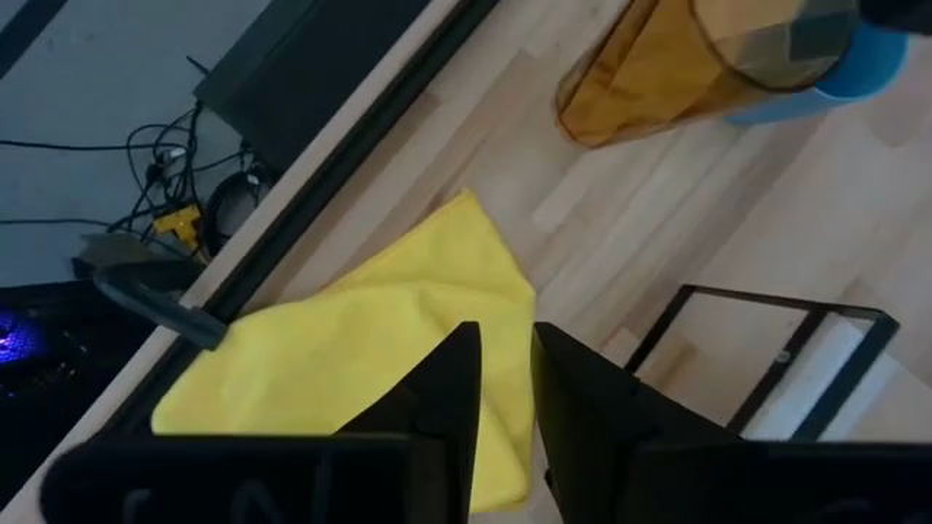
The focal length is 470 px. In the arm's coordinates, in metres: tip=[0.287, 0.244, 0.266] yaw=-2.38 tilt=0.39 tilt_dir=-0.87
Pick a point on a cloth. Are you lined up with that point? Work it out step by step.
Cloth: pixel (364, 363)
Going straight down, the gripper lands at: (475, 304)
Error right in the image: about -0.088 m
Error up in the image: about -0.046 m
Image right, in the arm's axes = (cos(yaw), sin(yaw)) = (cos(-2.38), sin(-2.38)) = (-0.724, -0.690)
Image up, in the arm's axes = (-sin(yaw), cos(yaw)) = (0.690, -0.724)
Move = error right * image right + error up * image up = -0.088 * (-0.724, -0.690) + (-0.046) * (0.690, -0.724) = (0.032, 0.094) m
Target = tip + move = (0.287, 0.244) + (0.032, 0.094) = (0.319, 0.338) m
Distance to move = sqrt(0.032^2 + 0.094^2) = 0.099 m
Lined up (within 0.02 m)? 0.099 >= 0.02, so no
